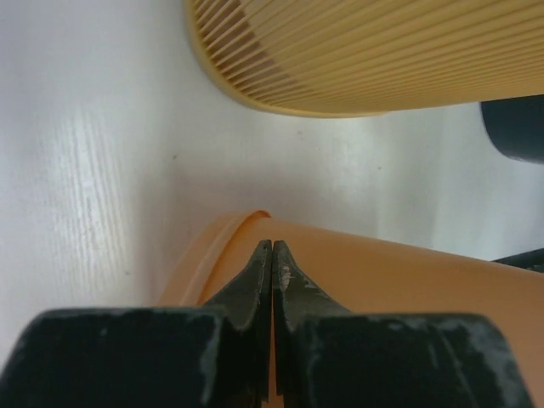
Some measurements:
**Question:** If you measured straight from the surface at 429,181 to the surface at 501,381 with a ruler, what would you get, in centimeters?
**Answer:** ~40.5 cm

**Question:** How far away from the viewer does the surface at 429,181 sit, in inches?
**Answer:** ~15.7 in

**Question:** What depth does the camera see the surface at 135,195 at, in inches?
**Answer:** ~10.7 in

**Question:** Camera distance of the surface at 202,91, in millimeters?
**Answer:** ~272 mm

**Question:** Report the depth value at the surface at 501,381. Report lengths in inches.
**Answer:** ~1.2 in

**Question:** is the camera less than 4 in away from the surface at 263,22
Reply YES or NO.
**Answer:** NO

